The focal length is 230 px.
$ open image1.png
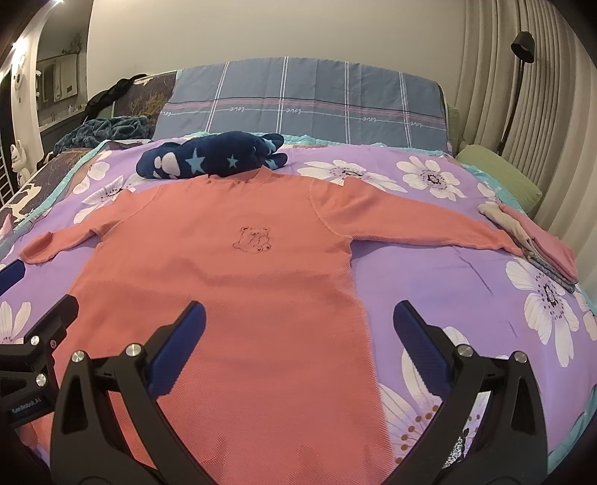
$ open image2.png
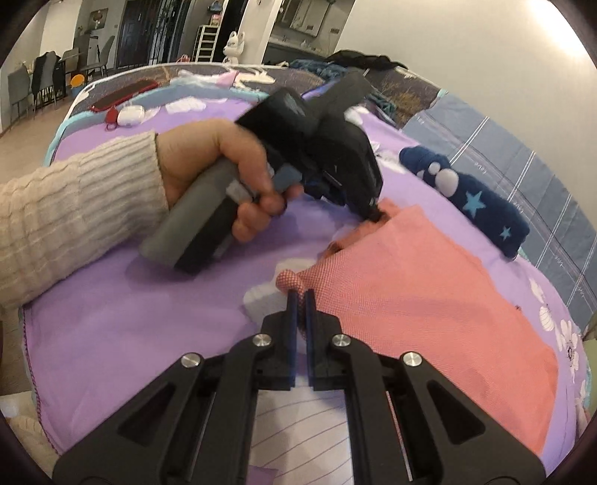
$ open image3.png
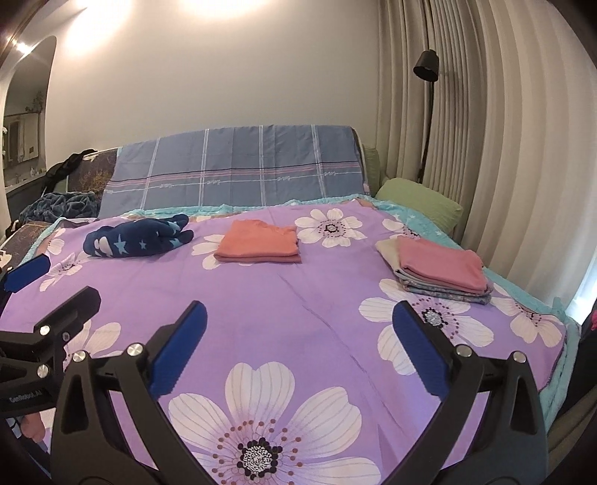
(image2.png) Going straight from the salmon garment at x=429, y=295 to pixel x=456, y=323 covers 4.1 centimeters.
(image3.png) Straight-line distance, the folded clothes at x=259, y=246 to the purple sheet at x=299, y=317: 23.5 centimeters.
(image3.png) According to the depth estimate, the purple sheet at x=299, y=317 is 33.9 centimeters from the camera.
